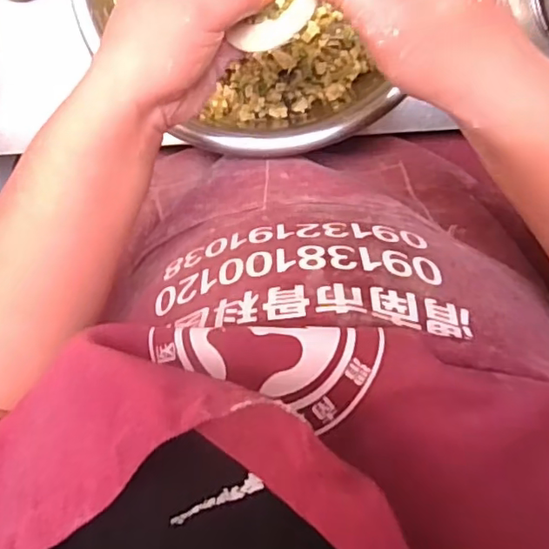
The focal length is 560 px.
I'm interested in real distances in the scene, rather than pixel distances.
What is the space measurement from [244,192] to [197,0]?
19.3 cm

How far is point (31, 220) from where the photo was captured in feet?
0.931

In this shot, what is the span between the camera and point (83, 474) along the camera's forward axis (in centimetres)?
19.6

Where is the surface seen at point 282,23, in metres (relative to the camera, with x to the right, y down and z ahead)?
(0.004, -0.146, 0.311)

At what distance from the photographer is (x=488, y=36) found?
0.258 meters

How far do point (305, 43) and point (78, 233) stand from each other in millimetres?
296

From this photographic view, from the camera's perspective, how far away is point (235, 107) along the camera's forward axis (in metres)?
0.507

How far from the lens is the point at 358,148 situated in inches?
23.49

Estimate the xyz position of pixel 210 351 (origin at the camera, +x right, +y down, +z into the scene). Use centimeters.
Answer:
(-3.1, 3.2, 25.7)

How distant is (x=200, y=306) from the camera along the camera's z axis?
13.28 inches

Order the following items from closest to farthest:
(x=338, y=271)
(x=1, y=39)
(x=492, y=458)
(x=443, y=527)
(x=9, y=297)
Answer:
(x=443, y=527) < (x=492, y=458) < (x=9, y=297) < (x=338, y=271) < (x=1, y=39)

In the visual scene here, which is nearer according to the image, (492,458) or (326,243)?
(492,458)

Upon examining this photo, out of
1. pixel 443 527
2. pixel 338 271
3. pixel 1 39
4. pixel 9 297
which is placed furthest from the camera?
pixel 1 39

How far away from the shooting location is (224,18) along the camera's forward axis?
27.6cm

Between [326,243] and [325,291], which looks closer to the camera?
[325,291]

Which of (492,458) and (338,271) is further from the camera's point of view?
(338,271)

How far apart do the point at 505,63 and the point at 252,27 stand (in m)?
0.137

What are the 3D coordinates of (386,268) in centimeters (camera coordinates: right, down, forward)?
(6.0, -0.7, 33.7)

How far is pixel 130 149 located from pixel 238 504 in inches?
6.98

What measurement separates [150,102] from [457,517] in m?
0.220

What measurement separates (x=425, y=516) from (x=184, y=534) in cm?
8.4

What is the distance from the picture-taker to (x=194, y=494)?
0.225 m

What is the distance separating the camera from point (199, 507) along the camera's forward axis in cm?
22.2
